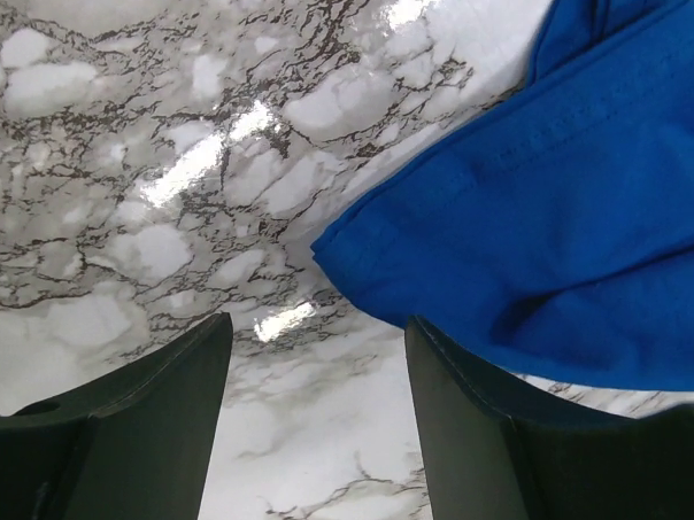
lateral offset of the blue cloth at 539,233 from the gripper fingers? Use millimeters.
Right: 83 millimeters
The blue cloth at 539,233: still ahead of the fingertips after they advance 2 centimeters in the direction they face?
Yes
